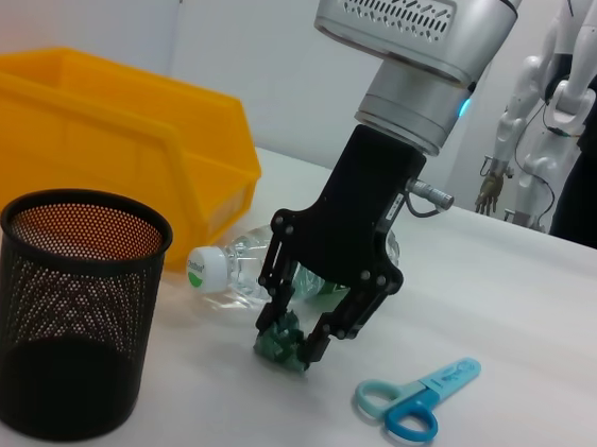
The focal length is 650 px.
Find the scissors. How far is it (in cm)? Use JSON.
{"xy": [413, 399], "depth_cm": 40.3}
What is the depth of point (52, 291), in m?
0.29
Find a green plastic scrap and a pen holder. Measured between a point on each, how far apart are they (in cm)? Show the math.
Green plastic scrap: at (276, 345), depth ~ 41.3 cm
Pen holder: at (81, 324), depth ~ 30.5 cm
Gap in the image plane ~ 10.3 cm
Depth gap = 41.3 - 30.5 = 10.8 cm
Distance = sqrt(gap in the image plane**2 + depth gap**2) = sqrt(10.3**2 + 10.8**2) = 14.9 cm
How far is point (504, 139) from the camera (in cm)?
235.0
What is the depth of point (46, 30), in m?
0.59
